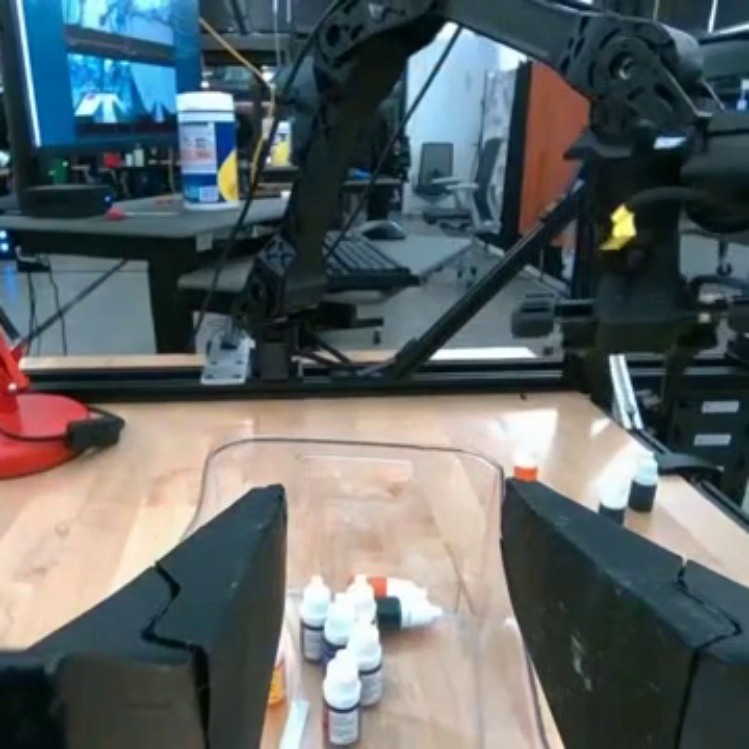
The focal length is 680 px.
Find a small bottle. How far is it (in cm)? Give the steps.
Location: (365, 643)
Edge pixels: (359, 623), (377, 702)
Size in the image = sqrt((377 - 359)**2 + (702 - 623)**2) = 81 px
Actual size ~ 4.1 cm
Depth = focal length * actual size / size in the image = 680 * 4.1 / 81 = 34.4 cm
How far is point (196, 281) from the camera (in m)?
1.09
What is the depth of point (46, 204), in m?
1.17
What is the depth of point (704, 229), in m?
0.44
